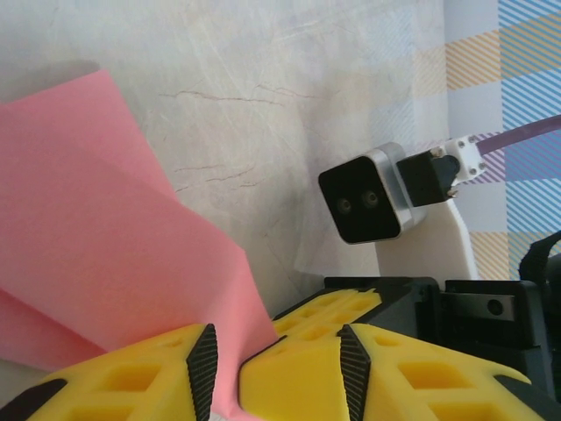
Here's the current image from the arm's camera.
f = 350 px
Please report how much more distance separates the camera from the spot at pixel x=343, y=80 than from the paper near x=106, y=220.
0.136 m
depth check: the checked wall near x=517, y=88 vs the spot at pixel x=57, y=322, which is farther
the checked wall near x=517, y=88
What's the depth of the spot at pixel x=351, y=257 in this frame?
0.235 m
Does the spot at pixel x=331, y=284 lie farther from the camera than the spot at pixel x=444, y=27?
no
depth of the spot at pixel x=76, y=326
0.089 m
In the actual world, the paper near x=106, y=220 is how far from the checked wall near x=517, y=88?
0.666 m
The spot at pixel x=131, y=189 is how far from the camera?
0.100 m
